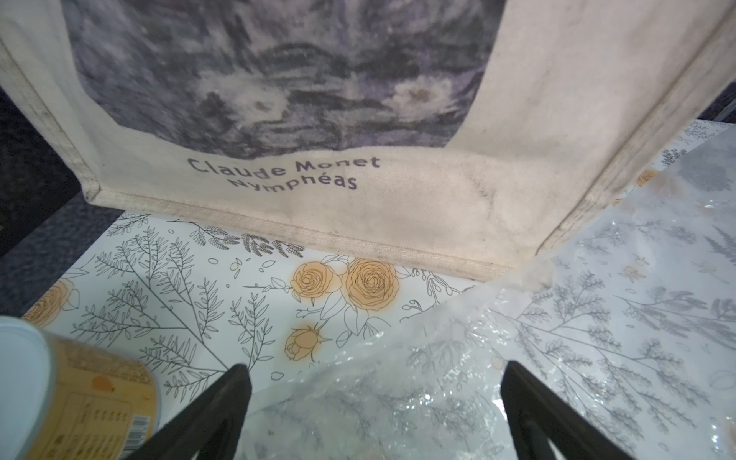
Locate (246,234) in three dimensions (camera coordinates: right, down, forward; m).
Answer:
(-0.095, 0.004, 0.197)

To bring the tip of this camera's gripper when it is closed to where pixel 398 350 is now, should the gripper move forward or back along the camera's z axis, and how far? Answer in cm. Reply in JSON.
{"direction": "forward", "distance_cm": 5.8}

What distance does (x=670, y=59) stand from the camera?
8.7 centimetres

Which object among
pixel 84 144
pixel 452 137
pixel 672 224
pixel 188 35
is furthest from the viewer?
pixel 672 224

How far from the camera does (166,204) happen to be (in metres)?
0.20

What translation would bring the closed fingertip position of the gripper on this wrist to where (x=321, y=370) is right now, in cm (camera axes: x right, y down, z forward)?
(-2.8, 2.5, 5.0)

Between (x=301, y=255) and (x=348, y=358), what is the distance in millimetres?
75

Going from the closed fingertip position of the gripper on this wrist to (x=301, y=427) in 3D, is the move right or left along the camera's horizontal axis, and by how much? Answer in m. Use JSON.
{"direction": "left", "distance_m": 0.035}

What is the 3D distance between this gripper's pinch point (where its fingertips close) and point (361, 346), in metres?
0.06

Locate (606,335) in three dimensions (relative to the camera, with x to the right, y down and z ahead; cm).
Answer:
(14.7, 6.3, 16.1)

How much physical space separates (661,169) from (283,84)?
1.175ft

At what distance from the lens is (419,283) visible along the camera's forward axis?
177mm

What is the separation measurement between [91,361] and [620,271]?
313 millimetres

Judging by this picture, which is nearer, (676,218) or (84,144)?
(84,144)

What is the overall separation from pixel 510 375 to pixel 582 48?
0.11m

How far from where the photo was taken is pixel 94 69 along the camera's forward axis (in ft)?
0.34

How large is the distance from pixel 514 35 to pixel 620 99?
5.1cm

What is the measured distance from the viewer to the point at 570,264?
0.623 feet

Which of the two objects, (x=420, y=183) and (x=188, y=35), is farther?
(x=420, y=183)

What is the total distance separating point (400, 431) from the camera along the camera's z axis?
0.13m

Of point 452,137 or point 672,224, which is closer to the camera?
point 452,137

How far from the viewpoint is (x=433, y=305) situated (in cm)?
16.9

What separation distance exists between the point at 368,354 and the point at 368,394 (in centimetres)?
1.9

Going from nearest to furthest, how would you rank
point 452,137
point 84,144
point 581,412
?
point 452,137 → point 581,412 → point 84,144

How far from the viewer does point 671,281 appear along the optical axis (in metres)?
0.18

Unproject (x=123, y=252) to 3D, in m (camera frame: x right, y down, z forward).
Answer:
(-0.177, 0.016, 0.185)

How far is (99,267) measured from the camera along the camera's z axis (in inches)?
6.98
